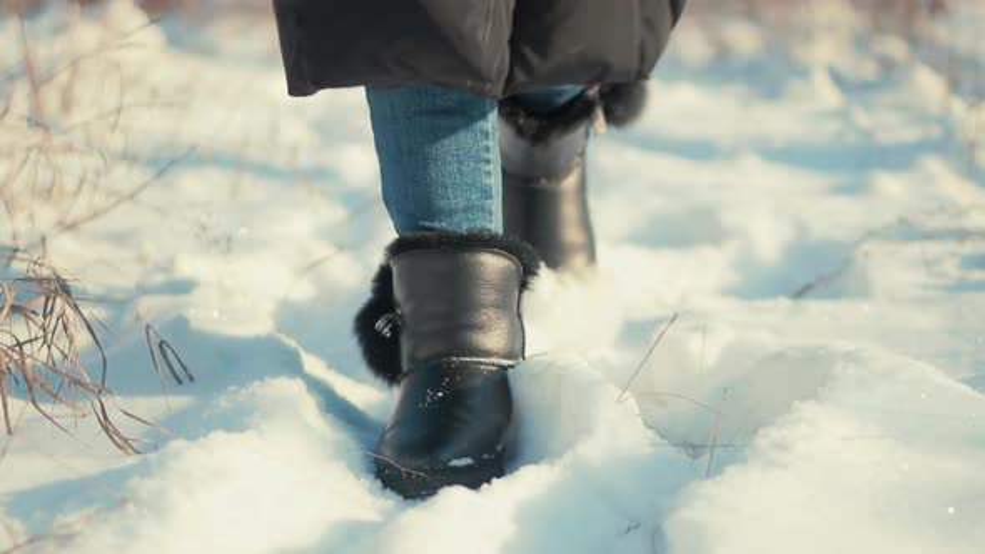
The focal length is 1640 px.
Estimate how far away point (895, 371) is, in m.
1.353
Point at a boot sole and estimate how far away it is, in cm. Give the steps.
Pixel: (439, 476)
Endpoints: (383, 483), (505, 469)
Span in pixels = sqrt((505 - 383)**2 + (483 - 469)**2) = 123 px
Actual span ~ 10.1 cm
Distance = focal length * actual span / span in pixels = 1640 * 10.1 / 123 = 134.7 cm
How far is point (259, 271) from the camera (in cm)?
193.2
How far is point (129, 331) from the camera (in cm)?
169.4
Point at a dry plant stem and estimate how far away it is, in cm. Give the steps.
Pixel: (646, 356)
Endpoints: (616, 401), (675, 314)
Span in pixels = sqrt((675 - 616)**2 + (401 - 314)**2) = 105 px
Actual span ~ 9.5 cm
Distance = focal length * actual span / span in pixels = 1640 * 9.5 / 105 = 148.4 cm
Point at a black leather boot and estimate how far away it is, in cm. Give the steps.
Pixel: (446, 356)
Endpoints: (433, 493), (459, 236)
Span in pixels = sqrt((459 - 433)**2 + (493 - 236)**2) = 258 px
Actual span ~ 22.4 cm
Distance = focal length * actual span / span in pixels = 1640 * 22.4 / 258 = 142.4 cm
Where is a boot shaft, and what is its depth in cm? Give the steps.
Pixel: (458, 306)
Endpoints: (394, 291), (521, 322)
Span in pixels = sqrt((521 - 394)**2 + (322 - 291)**2) = 131 px
Actual span ~ 11.4 cm
Distance = focal length * actual span / span in pixels = 1640 * 11.4 / 131 = 142.7 cm
